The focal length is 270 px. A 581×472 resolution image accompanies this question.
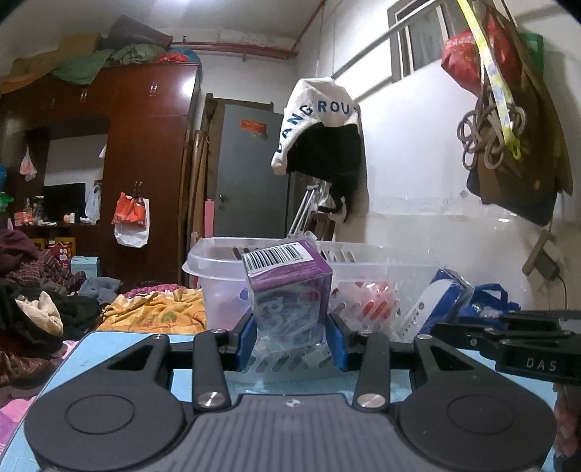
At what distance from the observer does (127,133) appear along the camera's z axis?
1953mm

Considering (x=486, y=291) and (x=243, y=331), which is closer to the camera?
(x=243, y=331)

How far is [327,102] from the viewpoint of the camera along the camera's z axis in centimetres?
135.8

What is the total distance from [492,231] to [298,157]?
997 mm

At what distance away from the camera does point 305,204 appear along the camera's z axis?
2.028 m

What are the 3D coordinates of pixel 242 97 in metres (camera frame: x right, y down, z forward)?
(-0.549, -1.841, 2.667)

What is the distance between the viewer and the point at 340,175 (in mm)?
1351

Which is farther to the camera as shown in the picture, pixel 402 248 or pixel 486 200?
pixel 402 248

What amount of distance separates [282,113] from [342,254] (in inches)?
113.01

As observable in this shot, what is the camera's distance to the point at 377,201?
1305 millimetres

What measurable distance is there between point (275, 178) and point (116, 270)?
1.849 m

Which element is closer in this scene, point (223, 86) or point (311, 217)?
point (311, 217)

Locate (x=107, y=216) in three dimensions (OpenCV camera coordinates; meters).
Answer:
(-1.670, -0.377, 2.045)

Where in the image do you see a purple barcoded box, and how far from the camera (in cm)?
(289, 291), 13.4 cm

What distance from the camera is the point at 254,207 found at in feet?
9.051

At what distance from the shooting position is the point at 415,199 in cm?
102.9

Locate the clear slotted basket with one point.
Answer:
(367, 254)

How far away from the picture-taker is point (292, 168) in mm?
1369

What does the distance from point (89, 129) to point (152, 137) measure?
894mm
